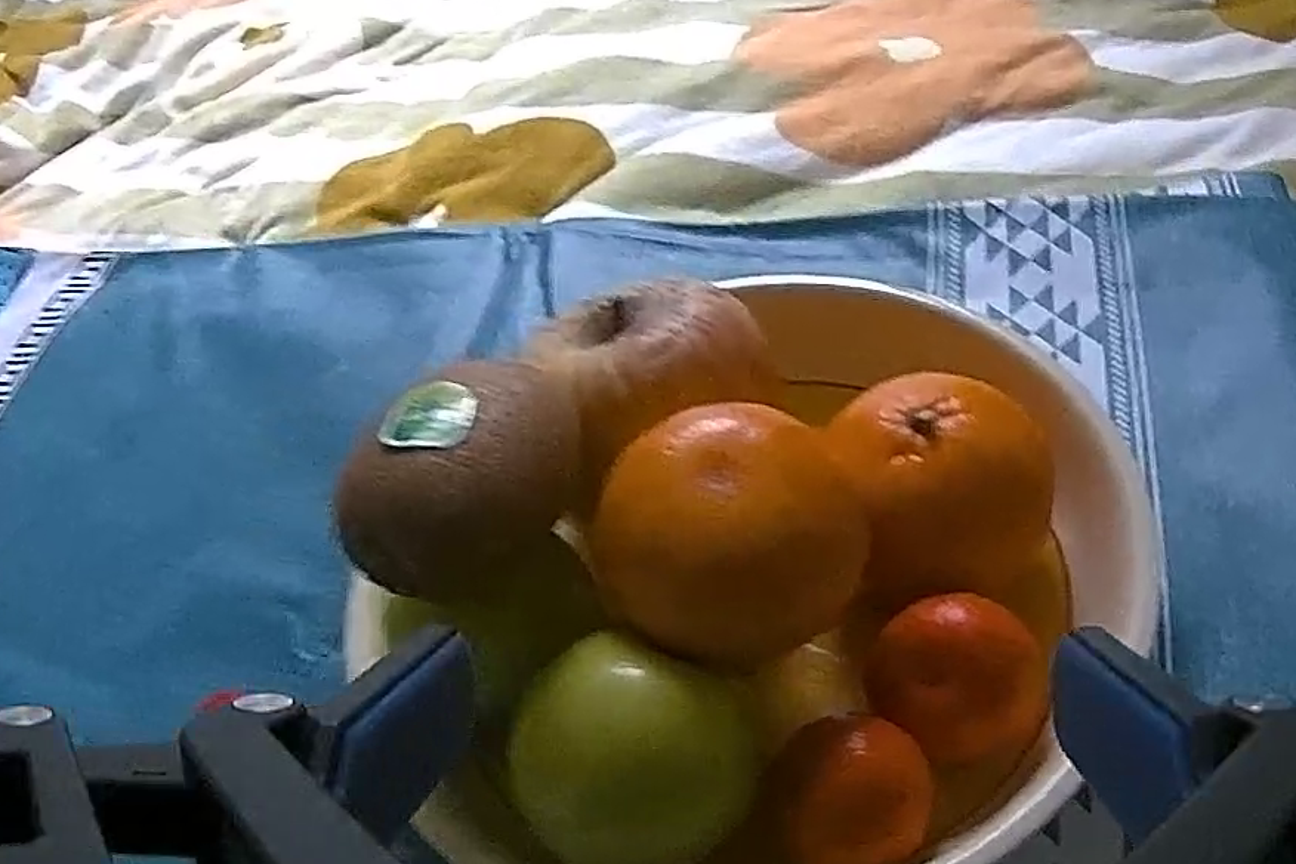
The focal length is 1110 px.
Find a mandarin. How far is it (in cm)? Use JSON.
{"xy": [727, 537], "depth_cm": 21.9}
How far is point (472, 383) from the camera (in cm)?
23.5
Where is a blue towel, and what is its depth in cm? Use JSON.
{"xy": [144, 505], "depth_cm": 35.9}
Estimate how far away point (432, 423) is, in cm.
22.4
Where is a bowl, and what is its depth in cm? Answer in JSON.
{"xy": [833, 332], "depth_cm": 33.1}
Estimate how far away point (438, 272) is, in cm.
42.7
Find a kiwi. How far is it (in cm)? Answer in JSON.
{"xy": [472, 465], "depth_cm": 21.9}
